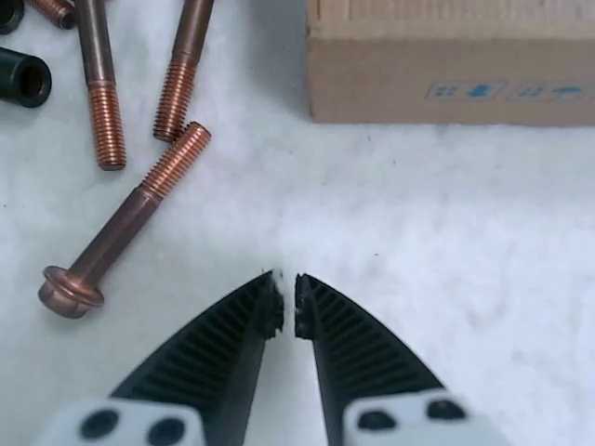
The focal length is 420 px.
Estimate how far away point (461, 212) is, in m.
0.173
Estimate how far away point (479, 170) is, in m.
0.174
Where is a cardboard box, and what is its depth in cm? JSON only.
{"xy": [391, 60], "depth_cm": 12.0}
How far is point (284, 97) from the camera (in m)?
0.176
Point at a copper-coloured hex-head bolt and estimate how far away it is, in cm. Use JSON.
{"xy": [177, 93], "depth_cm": 17.0}
